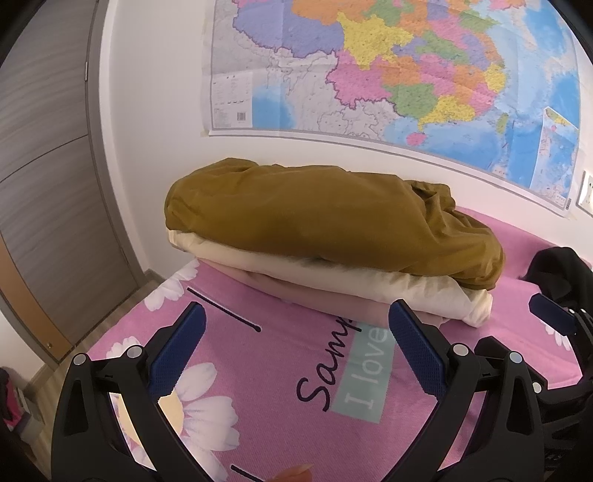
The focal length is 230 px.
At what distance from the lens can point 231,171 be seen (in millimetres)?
337

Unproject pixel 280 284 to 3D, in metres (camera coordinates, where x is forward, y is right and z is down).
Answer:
(0.273, -0.022, 0.052)

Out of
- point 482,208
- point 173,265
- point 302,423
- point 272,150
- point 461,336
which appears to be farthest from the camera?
point 173,265

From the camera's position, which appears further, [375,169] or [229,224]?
[375,169]

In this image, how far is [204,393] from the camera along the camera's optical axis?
161 mm

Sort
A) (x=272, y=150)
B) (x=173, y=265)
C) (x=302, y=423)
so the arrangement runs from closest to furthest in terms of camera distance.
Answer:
1. (x=302, y=423)
2. (x=272, y=150)
3. (x=173, y=265)

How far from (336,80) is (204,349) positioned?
0.49m

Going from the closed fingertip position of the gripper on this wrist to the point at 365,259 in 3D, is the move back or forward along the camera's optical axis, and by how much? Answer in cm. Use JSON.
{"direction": "forward", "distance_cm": 9.3}

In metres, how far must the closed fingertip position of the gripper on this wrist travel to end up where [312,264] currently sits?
0.13

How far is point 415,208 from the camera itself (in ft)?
0.75

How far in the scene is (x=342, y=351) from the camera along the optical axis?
8.16 inches

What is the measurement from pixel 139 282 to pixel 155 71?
1245 millimetres

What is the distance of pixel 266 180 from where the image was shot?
11.18 inches

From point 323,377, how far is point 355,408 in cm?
4.3

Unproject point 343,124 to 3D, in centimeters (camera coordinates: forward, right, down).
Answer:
(41.6, 9.1, -23.8)

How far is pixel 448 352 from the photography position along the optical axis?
0.06m

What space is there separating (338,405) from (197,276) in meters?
0.24

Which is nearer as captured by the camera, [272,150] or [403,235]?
[403,235]

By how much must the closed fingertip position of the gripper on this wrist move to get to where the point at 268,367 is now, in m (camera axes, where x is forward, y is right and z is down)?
(0.061, -0.028, 0.084)

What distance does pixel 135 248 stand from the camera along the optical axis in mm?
1151

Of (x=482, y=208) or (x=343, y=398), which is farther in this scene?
(x=482, y=208)

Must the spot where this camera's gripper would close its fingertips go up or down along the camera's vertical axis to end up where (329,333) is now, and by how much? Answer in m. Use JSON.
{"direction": "down", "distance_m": 0.061}

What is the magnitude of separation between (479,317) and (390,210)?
0.576ft

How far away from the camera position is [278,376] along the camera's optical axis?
0.18 metres

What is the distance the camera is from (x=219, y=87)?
1.578 feet

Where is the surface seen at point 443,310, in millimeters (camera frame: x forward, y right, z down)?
(208, 160, 75)

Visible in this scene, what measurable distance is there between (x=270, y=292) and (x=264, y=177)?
146mm
